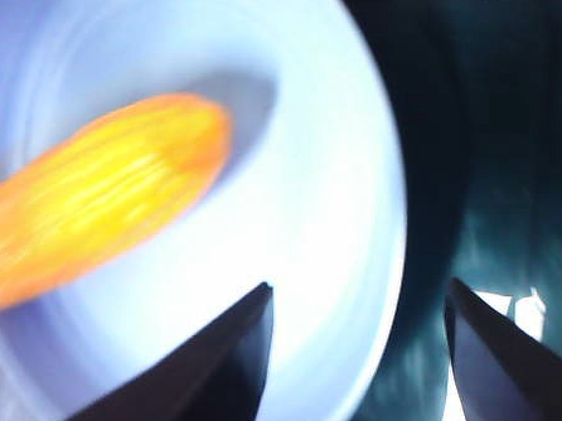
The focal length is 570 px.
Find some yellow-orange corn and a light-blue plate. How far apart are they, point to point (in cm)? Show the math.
Yellow-orange corn: pixel (85, 194), depth ≈ 17.8 cm
Light-blue plate: pixel (311, 114), depth ≈ 18.4 cm
Offset across the image ≈ 7.5 cm
Depth offset = 18.4 − 17.8 = 0.6 cm
Total distance = √(offset across the image² + depth offset²) = √(7.5² + 0.6²) = 7.5 cm
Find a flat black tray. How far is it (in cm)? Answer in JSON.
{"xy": [499, 114], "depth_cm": 16.3}
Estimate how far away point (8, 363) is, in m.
0.23
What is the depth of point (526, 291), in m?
0.16
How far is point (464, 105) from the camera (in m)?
0.17
